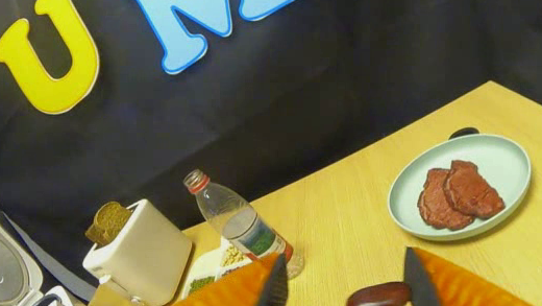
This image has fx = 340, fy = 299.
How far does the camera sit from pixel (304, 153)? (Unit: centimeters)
71 cm
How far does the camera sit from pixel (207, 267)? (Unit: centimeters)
59 cm
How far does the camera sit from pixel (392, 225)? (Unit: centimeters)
42 cm
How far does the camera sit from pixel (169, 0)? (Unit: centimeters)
60 cm
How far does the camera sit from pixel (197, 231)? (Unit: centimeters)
76 cm
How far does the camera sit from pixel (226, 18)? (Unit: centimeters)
61 cm
